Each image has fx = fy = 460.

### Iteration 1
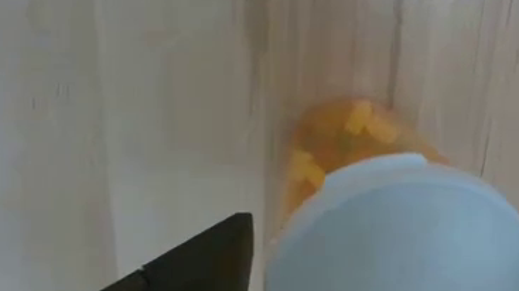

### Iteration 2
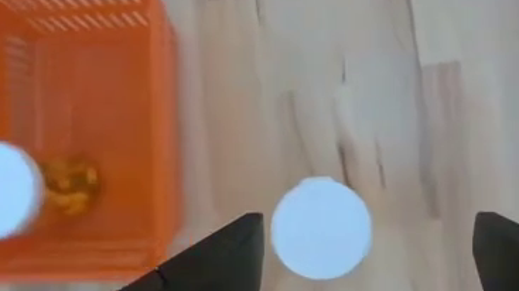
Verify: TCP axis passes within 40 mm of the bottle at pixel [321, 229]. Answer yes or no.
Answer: No.
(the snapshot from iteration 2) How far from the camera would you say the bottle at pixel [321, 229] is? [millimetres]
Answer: 205 mm.
